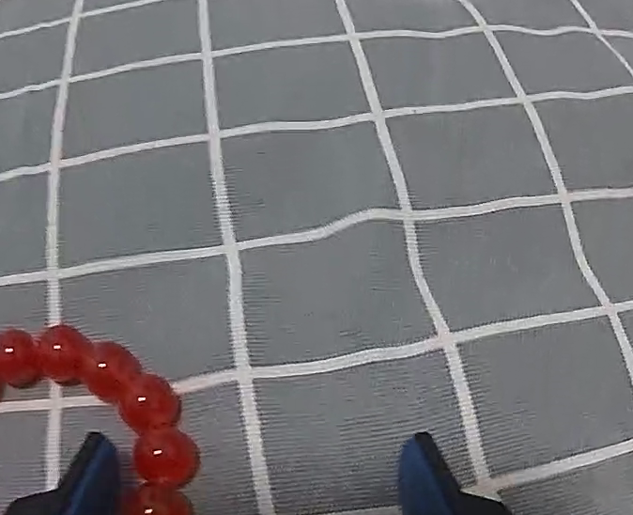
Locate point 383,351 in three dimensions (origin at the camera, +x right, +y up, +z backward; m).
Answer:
(0.016, -0.022, -0.135)

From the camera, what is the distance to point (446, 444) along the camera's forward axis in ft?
0.401

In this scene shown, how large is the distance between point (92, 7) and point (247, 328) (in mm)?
150

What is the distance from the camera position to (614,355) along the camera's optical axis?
0.135 m

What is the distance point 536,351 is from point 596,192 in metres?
0.058

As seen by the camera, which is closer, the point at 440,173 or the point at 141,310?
the point at 141,310

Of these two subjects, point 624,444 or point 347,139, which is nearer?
point 624,444

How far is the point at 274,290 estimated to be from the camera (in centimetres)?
14.3

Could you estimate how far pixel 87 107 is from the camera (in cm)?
17.4

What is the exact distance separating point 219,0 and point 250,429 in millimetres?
156

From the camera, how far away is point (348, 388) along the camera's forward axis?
13.0cm

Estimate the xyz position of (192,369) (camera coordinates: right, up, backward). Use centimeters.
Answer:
(-2.9, -2.6, -13.2)

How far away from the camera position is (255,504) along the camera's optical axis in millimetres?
114

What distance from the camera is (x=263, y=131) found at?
169 mm

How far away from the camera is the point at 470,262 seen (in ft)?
0.486

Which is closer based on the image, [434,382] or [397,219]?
[434,382]

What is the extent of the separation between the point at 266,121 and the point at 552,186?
87 millimetres
